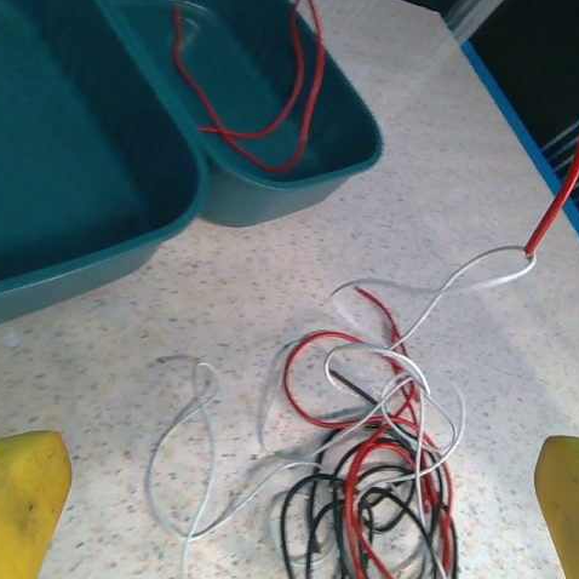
### sideways and vertical correction to aim the gripper at the dark teal plastic tray at (53, 172)? Reply in plain English.
145 mm to the left and 9 mm up, roughly.

### If the hand keeps moving straight where it points, how far until the fingertips are level with the dark teal plastic tray at (53, 172)? Reply in plain English.
It's 203 mm.

